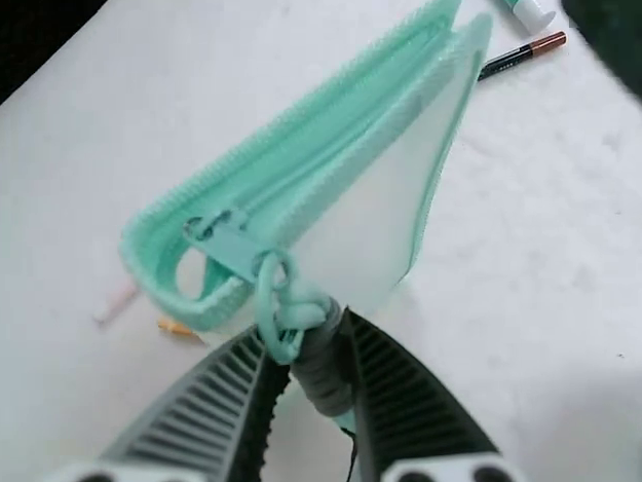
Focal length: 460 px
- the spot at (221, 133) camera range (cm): 35
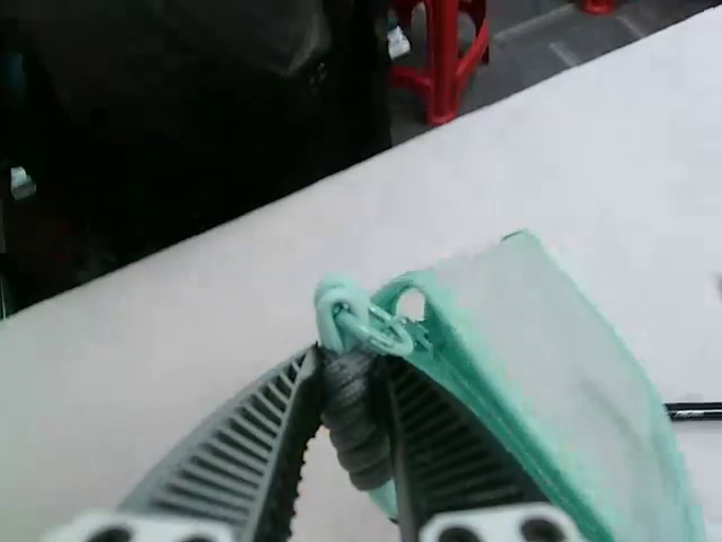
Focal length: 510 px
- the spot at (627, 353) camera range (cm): 31
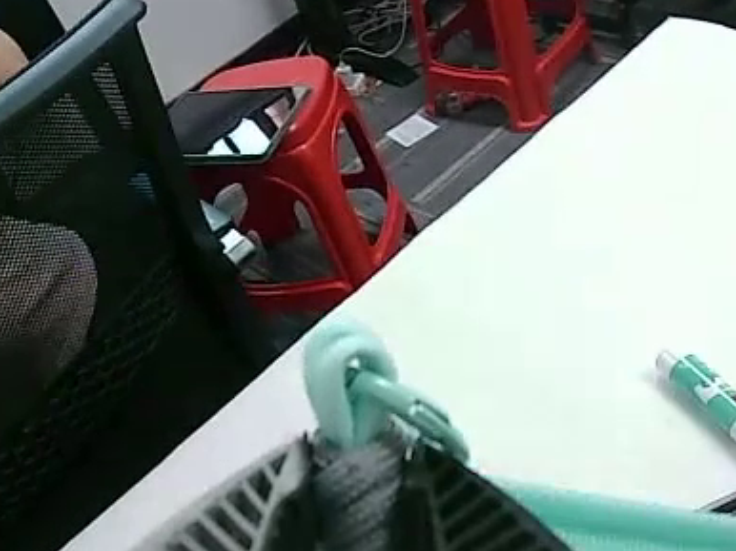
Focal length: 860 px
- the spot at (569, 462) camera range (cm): 47
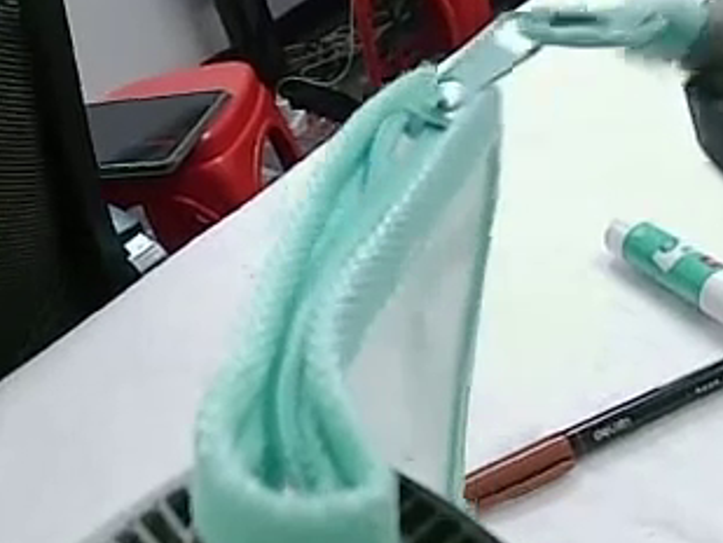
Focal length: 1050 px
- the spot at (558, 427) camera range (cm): 41
